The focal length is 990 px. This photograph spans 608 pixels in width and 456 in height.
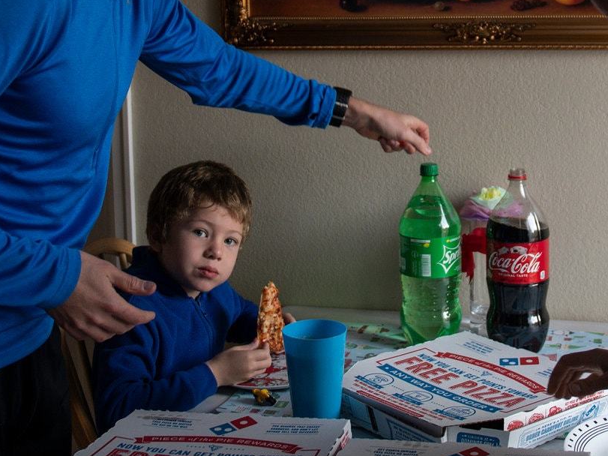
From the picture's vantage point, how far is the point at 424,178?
198 centimetres

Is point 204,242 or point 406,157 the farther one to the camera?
point 406,157

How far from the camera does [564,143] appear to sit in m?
2.06

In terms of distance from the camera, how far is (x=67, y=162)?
4.34 feet

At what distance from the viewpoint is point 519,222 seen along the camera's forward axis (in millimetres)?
1825

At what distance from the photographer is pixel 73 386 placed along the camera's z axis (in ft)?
6.25

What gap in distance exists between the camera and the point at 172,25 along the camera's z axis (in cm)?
166

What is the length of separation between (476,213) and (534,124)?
0.75ft

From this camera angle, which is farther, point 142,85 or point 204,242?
point 142,85

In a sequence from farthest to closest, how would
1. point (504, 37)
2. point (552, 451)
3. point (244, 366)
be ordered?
point (504, 37) > point (244, 366) > point (552, 451)

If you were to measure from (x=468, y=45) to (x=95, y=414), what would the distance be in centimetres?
106

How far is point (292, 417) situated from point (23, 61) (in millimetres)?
561

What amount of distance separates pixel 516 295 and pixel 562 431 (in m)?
0.49

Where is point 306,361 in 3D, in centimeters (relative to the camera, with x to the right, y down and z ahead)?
(0, 17, 129)

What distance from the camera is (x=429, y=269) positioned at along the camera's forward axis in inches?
76.4

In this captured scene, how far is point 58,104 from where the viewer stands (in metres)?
1.25

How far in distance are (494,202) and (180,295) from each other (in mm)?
695

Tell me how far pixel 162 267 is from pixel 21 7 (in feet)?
2.38

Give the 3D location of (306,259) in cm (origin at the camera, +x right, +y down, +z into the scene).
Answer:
(1, 7, 229)

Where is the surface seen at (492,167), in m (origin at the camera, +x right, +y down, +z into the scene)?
(0.41, -0.13, 2.12)

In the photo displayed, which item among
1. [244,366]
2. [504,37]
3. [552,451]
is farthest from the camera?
[504,37]

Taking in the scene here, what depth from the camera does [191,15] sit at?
66.6 inches
